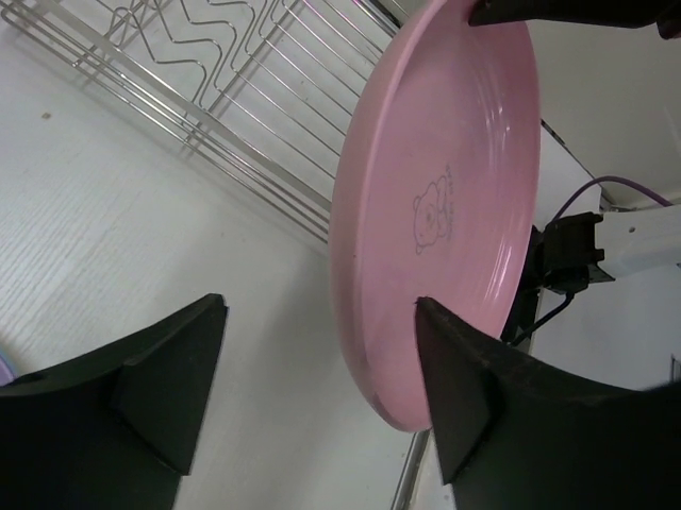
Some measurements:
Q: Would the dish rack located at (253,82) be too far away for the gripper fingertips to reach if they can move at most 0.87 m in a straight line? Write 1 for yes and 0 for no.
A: 0
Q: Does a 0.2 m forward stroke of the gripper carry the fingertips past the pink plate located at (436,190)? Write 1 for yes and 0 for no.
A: 1
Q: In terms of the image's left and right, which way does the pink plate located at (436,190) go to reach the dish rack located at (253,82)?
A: Left.
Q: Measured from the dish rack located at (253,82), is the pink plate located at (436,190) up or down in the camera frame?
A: Down.
